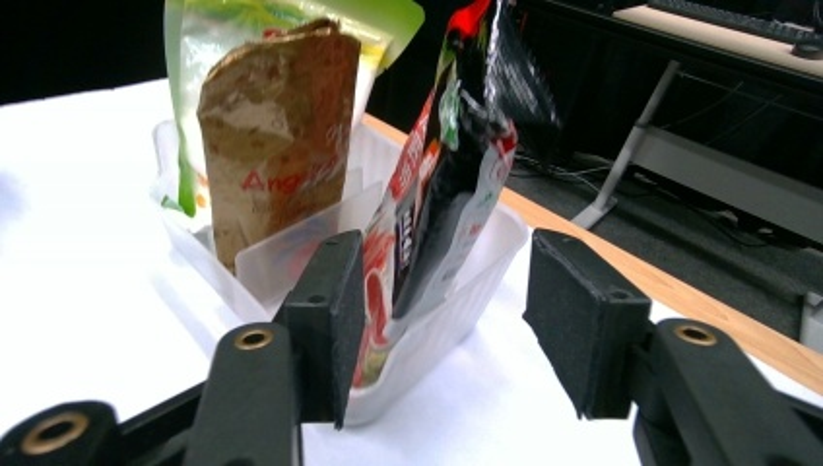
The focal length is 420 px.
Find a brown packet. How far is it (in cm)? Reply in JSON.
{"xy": [278, 86], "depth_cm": 19.8}
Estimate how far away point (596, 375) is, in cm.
7.5
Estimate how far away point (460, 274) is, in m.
0.306
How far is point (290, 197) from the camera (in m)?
0.242
